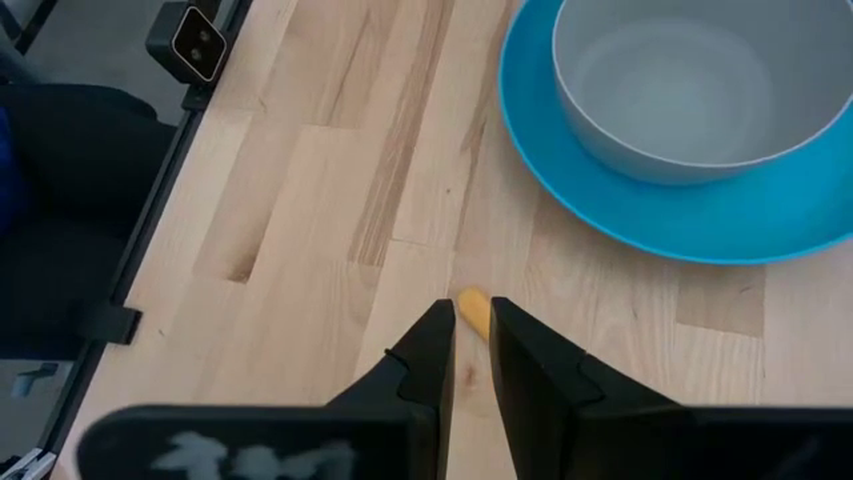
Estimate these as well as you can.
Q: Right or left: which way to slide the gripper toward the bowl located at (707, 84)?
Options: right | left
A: right
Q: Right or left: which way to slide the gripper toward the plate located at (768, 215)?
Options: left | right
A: right
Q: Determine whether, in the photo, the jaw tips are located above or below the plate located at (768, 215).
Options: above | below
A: below
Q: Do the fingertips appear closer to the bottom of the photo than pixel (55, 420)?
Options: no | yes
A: no
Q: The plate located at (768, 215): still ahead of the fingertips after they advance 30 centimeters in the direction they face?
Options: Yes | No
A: No
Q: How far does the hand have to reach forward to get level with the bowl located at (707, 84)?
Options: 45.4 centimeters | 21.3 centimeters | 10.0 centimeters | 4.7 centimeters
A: 21.3 centimeters
